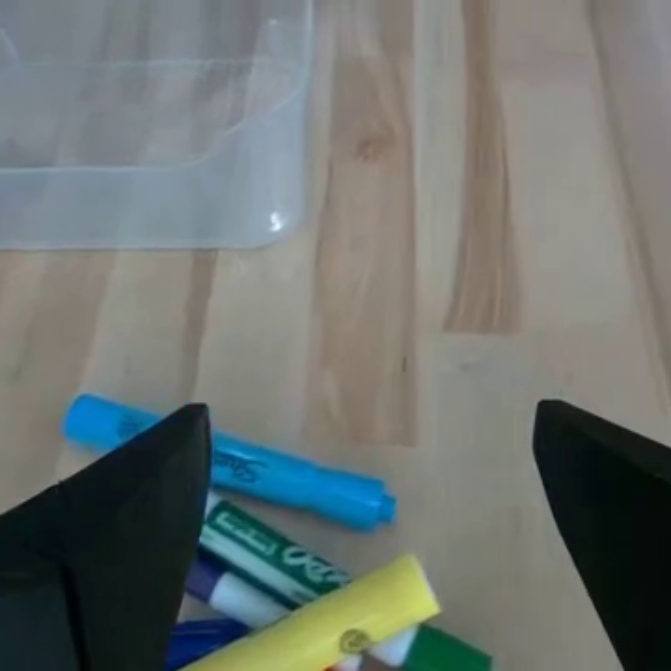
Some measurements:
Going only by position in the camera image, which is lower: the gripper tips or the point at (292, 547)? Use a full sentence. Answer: In the camera image, the point at (292, 547) appears lower than the gripper tips.
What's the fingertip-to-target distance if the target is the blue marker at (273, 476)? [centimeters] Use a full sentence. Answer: The straight-line distance between the gripper tips and the blue marker at (273, 476) is 10.6 cm.
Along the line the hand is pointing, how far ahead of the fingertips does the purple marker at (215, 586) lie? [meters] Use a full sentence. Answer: Only counting the approach direction, the purple marker at (215, 586) is forward of the fingertip plane by 0.057 m.
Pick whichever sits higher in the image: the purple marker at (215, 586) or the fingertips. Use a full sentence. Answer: The fingertips are higher in the image.
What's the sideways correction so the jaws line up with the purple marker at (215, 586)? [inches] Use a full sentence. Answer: The left-right offset of the purple marker at (215, 586) with respect to the end effector is 1.9 in to the left.
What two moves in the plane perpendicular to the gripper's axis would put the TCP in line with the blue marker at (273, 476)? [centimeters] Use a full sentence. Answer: Aligning the claw with the blue marker at (273, 476) in gripper coordinates takes 3.0 cm to the left and 6.2 cm down.
